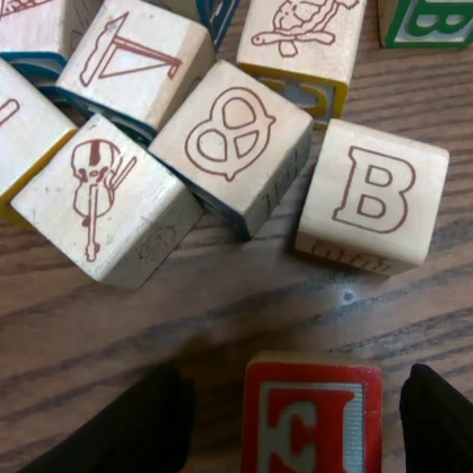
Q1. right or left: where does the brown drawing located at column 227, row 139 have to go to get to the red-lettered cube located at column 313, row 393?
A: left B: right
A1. B

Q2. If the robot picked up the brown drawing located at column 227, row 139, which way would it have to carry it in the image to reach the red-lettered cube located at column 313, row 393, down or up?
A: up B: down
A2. B

